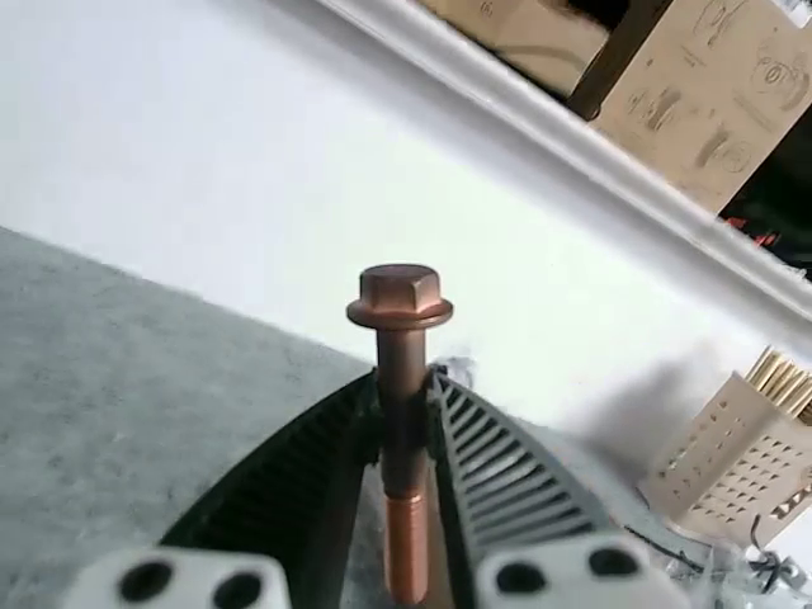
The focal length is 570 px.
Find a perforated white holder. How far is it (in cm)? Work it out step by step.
Pixel: (742, 463)
Edges: (692, 534), (784, 410)
Apparent size = √((784 − 692)² + (534 − 410)²) = 154 px
Real size ≈ 15.0 cm
Depth = focal length × real size ÷ apparent size = 570 × 15.0 ÷ 154 = 55.5 cm
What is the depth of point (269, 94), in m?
0.400
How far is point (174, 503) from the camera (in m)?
0.274
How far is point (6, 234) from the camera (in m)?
0.388
